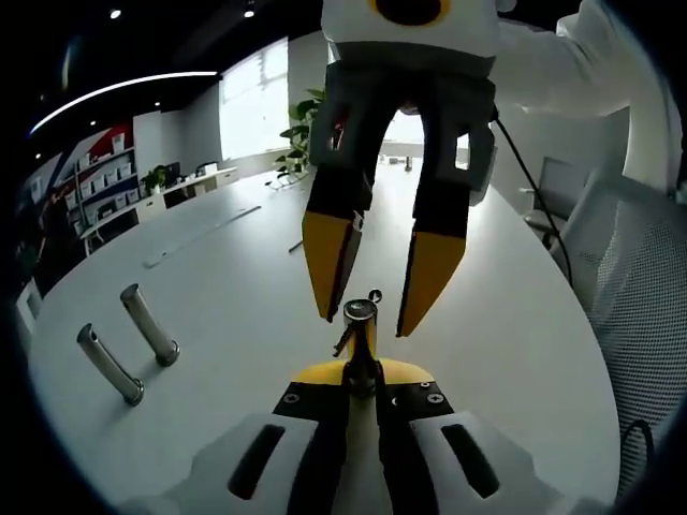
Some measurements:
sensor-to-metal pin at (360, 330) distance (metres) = 0.09
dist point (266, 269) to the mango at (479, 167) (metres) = no mango in view
